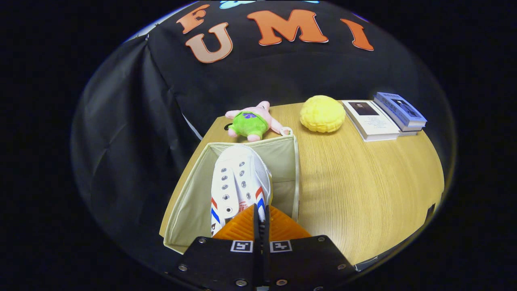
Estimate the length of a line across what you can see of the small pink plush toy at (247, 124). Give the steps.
Real span: about 16.4 cm
Endpoints: (228, 130), (272, 117)
Span in the image = sqrt((272 - 228)^2 + (130 - 117)^2) = 46 px
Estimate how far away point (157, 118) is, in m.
0.636
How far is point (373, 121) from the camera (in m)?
0.349
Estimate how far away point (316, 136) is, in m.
0.429
